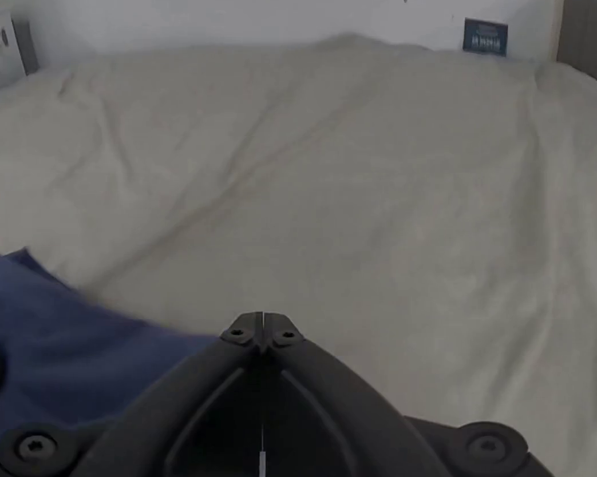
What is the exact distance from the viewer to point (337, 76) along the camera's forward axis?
1.936 ft

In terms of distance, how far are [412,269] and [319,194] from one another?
0.12 metres

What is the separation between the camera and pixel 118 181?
0.34 m

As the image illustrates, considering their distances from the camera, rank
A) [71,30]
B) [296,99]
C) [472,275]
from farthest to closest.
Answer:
[71,30] > [296,99] > [472,275]

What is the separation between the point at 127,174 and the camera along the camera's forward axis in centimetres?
35.0

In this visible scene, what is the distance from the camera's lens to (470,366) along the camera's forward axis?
0.20 meters

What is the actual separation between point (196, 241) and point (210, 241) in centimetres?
1.2

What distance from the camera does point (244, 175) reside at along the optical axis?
348 mm

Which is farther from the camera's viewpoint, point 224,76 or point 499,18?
point 499,18

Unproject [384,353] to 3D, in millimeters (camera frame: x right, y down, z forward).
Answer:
(59, 79, 213)

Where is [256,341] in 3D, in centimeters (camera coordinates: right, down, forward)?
(-1.2, 3.0, 9.3)

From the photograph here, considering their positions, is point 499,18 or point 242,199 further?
point 499,18

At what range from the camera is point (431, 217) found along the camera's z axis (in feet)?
0.99

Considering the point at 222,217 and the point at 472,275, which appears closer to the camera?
the point at 472,275

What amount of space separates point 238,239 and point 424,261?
161 mm

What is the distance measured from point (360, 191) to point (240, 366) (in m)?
0.27

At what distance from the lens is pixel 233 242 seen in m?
0.28

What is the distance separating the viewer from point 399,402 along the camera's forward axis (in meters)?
0.19

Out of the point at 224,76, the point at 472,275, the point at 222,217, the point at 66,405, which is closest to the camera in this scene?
the point at 66,405

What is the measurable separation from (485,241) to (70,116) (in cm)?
67.9

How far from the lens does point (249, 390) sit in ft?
0.28

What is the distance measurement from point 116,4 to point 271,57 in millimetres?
756

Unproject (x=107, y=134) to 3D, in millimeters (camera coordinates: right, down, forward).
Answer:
(-294, -152, 423)
